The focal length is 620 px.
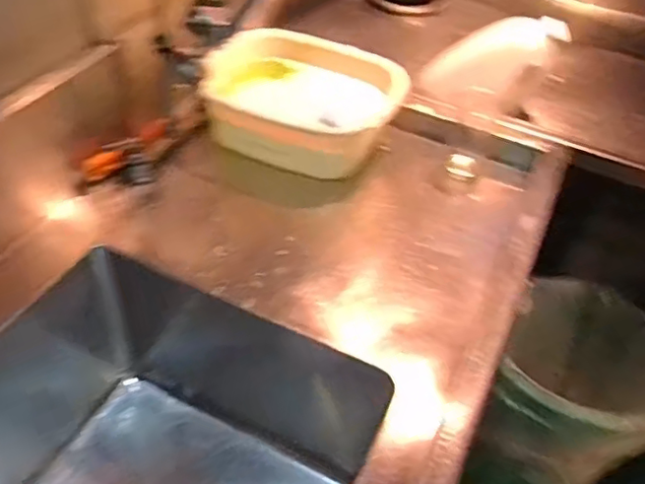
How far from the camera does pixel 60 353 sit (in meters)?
1.015

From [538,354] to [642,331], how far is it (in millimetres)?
263

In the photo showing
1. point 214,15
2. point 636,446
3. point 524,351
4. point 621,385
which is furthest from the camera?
point 524,351

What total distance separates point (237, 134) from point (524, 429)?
751 mm

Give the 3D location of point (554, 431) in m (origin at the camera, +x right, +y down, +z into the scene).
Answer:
(0.404, 0.329, 1.079)

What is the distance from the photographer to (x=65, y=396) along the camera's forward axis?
3.408ft

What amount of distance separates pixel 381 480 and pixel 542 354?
0.821 m

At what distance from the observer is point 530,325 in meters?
1.433

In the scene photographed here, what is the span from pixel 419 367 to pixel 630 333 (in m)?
0.518

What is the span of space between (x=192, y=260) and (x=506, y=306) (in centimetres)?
56.3

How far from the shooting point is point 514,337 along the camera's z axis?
147.7cm

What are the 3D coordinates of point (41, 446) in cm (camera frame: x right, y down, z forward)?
(-46.8, 34.0, 102.4)

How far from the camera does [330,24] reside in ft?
5.734

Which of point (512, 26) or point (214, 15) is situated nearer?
point (214, 15)

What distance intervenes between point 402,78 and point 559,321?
0.652 meters

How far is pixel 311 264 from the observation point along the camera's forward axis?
3.603 feet

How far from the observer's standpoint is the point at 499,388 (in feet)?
3.708

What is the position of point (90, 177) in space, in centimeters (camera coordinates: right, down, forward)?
(-38.2, -10.5, 101.4)

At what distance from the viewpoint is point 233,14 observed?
95.1cm

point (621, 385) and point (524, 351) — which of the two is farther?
point (524, 351)

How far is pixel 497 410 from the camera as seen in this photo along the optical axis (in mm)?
1164

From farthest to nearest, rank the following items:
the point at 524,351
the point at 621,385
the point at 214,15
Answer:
the point at 524,351
the point at 621,385
the point at 214,15

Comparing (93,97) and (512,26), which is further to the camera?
(512,26)
